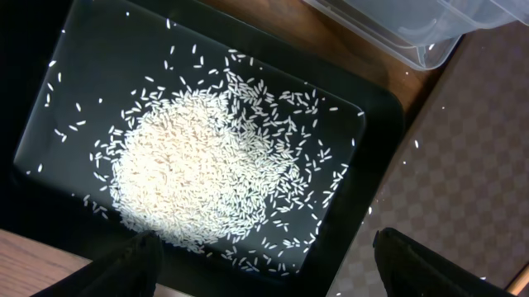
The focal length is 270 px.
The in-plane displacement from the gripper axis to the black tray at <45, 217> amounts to 16.5 cm to the left and 6.1 cm down.
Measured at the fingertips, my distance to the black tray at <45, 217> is 19.5 cm.
